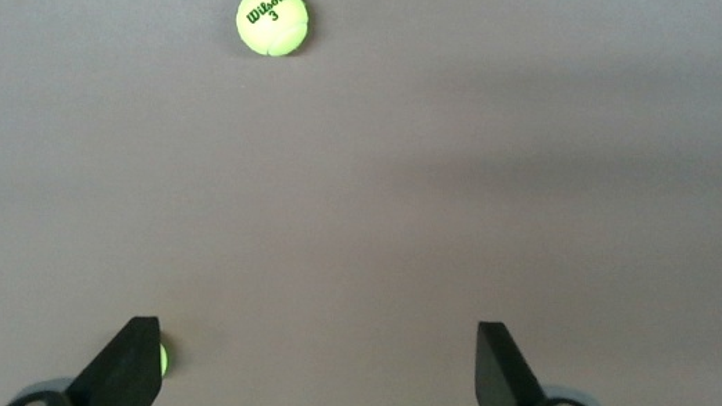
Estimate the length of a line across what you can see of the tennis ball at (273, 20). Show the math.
Actual size ≈ 6.6 cm
Edge pixels: (237, 20), (307, 20)
Size in the image = 307 - 237 = 70 px
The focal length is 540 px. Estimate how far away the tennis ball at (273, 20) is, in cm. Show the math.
Distance from the camera = focal length · actual size / size in the image = 540 · 6.6 / 70 = 50.9 cm
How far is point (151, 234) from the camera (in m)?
0.610
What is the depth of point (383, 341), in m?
0.637
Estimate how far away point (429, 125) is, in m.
0.581
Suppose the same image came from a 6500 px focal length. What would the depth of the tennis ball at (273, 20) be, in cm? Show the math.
Distance from the camera = focal length · actual size / size in the image = 6500 · 6.6 / 70 = 612.9 cm
